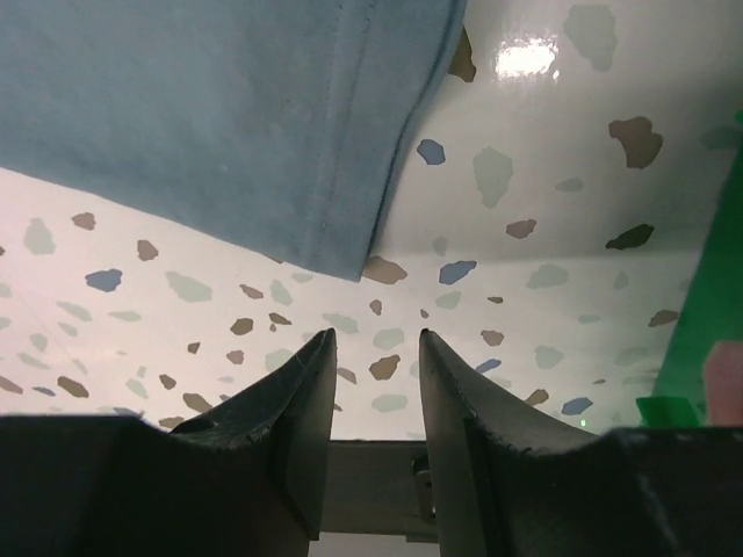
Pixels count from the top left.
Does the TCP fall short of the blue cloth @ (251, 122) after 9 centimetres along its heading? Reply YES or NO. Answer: NO
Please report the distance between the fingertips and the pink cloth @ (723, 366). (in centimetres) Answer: 9.2 centimetres
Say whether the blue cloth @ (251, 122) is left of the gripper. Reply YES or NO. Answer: YES
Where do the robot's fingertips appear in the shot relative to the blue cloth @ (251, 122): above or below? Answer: below
